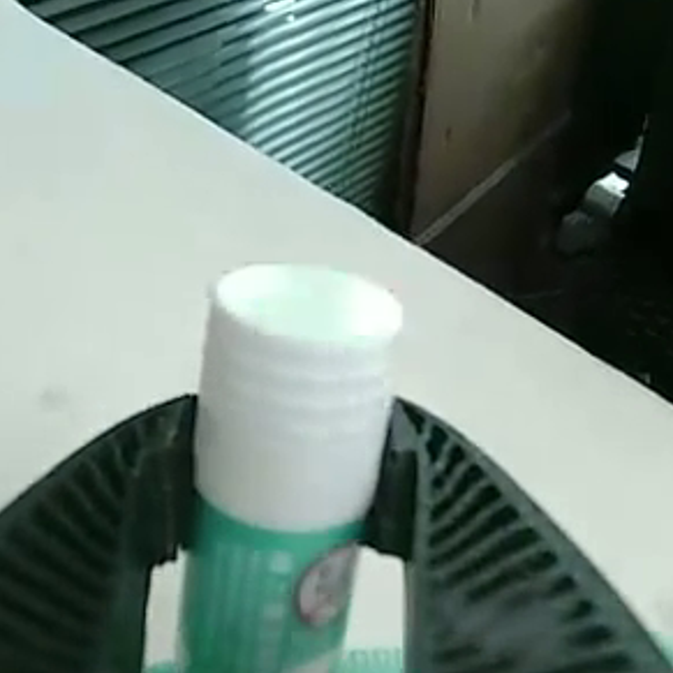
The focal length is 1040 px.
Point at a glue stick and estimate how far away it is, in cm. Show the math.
Location: (294, 382)
Edges: (193, 536), (356, 555)
Size in the image = √((356 - 193)² + (555 - 536)²) = 164 px
True size ≈ 2.0 cm
Depth = focal length × true size / size in the image = 1040 × 2.0 / 164 = 12.7 cm
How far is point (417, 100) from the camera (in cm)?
120.3
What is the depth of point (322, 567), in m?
0.127
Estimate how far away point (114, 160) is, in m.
0.578
